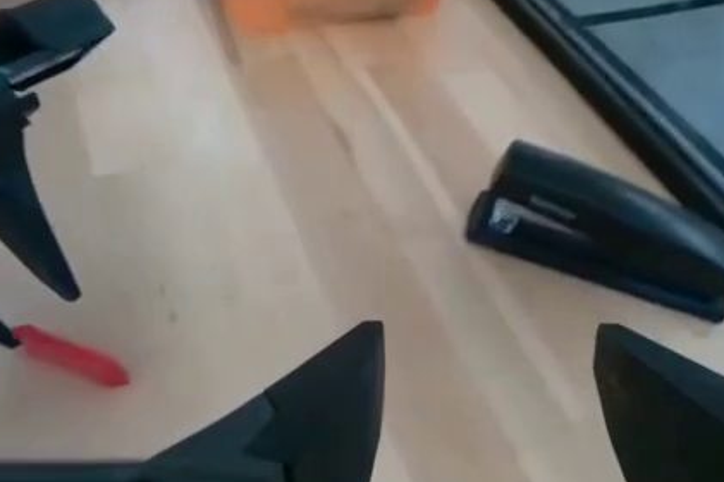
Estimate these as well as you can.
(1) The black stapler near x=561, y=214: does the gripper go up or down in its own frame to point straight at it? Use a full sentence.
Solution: For pointing at the black stapler near x=561, y=214, the required vertical shift in the gripper's frame is down.
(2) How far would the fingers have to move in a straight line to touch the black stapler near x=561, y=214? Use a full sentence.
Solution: The straight-line distance between the gripper tips and the black stapler near x=561, y=214 is 0.198 meters.
